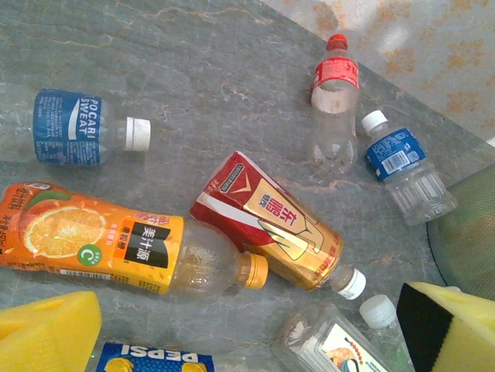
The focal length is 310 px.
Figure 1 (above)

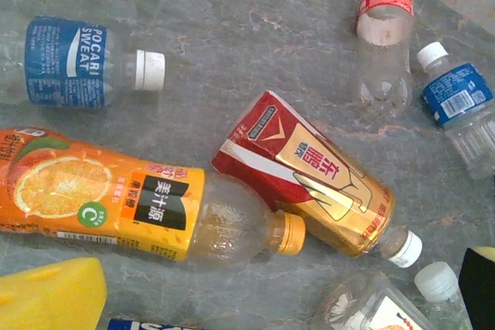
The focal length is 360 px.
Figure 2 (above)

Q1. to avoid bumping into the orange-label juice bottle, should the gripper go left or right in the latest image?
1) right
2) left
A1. 1

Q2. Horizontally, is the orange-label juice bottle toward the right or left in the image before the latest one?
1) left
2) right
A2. 1

